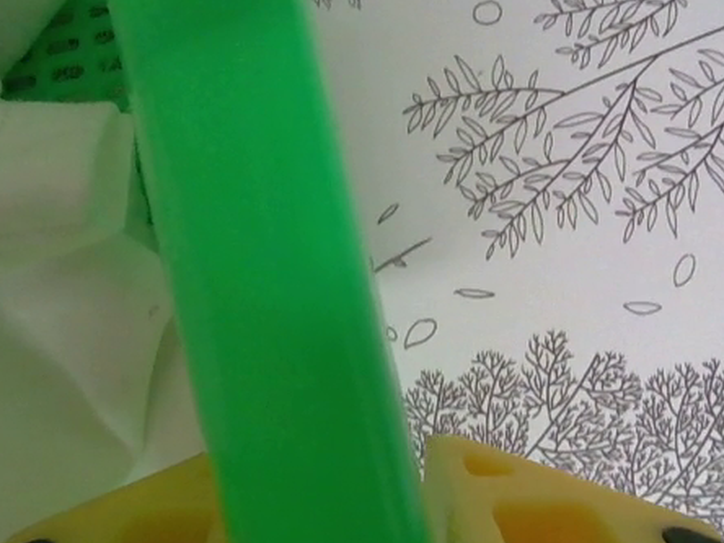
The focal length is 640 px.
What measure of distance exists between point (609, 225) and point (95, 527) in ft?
0.387

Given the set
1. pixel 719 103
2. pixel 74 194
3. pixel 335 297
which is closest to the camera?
pixel 335 297

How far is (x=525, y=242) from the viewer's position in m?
0.144

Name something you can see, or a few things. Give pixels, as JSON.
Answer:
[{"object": "green mesh basket", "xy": [230, 167]}]

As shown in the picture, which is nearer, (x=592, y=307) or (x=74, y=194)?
(x=74, y=194)

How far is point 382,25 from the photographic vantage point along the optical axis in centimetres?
14.4

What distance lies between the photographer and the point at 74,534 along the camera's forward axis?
0.066 m

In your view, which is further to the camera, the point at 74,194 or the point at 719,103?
the point at 719,103

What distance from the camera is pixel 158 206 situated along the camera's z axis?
0.053m

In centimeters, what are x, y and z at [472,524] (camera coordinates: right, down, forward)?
(1.1, 2.6, 6.7)

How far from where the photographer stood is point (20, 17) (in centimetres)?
13.0

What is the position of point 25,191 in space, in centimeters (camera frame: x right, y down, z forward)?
(-4.1, -1.0, 7.5)

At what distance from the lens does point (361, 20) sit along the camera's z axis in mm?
145

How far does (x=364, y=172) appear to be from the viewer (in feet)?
0.477

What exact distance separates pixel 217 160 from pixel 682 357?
0.413 feet

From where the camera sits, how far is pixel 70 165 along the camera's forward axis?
77mm

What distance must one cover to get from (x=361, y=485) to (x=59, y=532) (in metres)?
0.035

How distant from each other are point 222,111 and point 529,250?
0.345 ft
